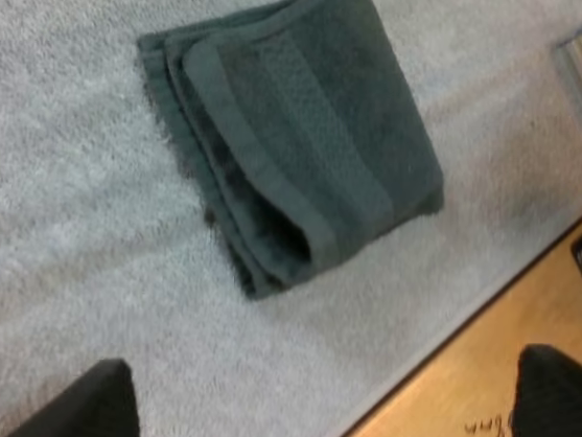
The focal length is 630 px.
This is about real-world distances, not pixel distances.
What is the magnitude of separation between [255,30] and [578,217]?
0.29m

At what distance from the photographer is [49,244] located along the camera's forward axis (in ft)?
0.93

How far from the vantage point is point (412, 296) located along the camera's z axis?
0.39 m

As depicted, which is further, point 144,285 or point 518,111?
point 518,111

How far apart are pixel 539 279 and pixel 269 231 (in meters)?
0.23

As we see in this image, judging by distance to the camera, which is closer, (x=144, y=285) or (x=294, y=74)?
(x=144, y=285)

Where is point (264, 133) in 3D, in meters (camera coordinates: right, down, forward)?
(-0.013, -0.043, 0.325)

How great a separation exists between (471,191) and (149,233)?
229mm

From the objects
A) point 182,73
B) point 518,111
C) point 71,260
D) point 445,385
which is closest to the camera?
point 71,260

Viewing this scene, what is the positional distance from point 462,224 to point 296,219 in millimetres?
152

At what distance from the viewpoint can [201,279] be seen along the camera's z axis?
0.32 metres

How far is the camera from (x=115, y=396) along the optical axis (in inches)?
3.53

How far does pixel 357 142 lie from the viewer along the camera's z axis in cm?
35.6

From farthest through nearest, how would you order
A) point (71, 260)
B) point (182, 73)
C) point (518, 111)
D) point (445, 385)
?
point (518, 111), point (445, 385), point (182, 73), point (71, 260)

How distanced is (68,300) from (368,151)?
17.6 cm

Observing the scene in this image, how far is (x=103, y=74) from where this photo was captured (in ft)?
1.04

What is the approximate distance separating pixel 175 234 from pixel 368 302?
12.1 cm

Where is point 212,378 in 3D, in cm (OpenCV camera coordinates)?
(-3.8, 7.8, 30.7)

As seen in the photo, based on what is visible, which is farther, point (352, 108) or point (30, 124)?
point (352, 108)

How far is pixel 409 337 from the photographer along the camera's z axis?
0.38m

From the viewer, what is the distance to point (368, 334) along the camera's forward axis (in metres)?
0.36

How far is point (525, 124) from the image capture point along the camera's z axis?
18.84 inches

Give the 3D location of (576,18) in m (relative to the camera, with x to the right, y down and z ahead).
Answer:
(0.243, -0.171, 0.549)
